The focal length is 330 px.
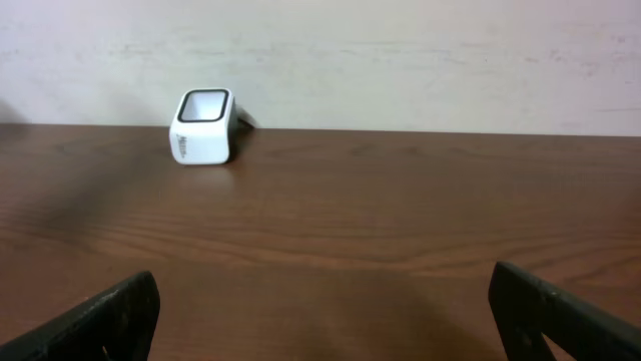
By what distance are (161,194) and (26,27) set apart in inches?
17.46

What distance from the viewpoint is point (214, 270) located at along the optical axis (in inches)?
12.64

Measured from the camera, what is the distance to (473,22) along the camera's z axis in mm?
505

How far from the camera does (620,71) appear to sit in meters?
0.522

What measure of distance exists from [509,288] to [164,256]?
0.335 metres

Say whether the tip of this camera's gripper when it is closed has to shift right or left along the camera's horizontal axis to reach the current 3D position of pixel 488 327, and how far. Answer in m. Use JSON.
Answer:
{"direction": "right", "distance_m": 0.138}

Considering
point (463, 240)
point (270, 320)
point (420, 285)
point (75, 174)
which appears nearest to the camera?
point (270, 320)

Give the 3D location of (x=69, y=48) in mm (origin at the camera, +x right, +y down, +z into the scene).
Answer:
(-453, -238, 587)

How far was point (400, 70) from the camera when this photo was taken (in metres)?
0.551

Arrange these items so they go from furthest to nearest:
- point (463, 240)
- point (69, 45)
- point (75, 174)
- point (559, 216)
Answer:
point (69, 45) > point (75, 174) > point (559, 216) > point (463, 240)

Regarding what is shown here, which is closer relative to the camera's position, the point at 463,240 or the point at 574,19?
the point at 463,240

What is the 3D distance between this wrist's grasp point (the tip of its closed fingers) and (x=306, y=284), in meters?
0.218

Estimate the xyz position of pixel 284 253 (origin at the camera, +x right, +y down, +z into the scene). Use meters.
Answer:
(-0.034, 0.077, 0.339)

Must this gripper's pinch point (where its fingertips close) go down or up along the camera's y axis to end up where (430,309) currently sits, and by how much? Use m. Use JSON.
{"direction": "down", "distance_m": 0.076}

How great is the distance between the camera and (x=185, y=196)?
435 mm

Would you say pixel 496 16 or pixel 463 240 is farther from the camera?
pixel 496 16

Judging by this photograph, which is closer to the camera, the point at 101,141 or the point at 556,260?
the point at 556,260

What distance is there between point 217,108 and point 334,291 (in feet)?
1.166

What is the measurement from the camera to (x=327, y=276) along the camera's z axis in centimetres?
31.1

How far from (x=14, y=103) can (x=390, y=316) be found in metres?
0.824

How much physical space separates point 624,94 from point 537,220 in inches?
14.13

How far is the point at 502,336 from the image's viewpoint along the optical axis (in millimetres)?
89

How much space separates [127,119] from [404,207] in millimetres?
570

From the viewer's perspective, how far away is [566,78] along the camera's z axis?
53.3cm

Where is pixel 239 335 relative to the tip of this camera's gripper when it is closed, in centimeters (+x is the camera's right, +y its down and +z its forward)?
(-6.3, 9.1, 16.6)

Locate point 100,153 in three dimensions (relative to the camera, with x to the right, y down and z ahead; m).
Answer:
(-0.370, -0.043, 0.550)

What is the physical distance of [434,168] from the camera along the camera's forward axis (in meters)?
0.479
